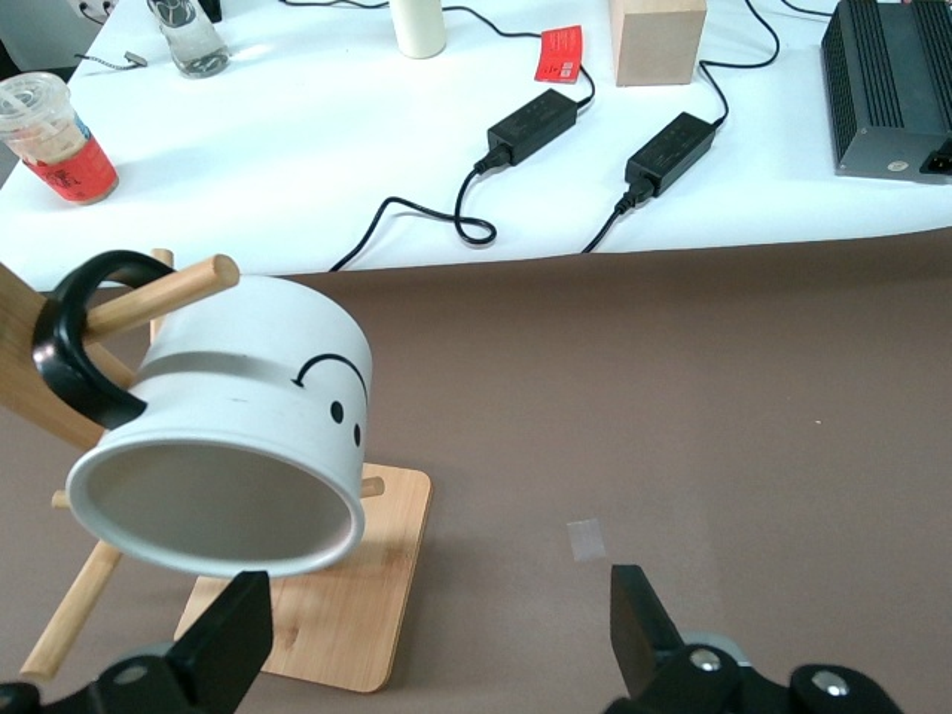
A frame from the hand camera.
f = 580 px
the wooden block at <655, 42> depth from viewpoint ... 68.2 cm.
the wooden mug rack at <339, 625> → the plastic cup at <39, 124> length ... 61.6 cm.
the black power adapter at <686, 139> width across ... 5.3 cm.
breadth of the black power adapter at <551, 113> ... 5.1 cm.
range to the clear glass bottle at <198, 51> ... 81.0 cm.
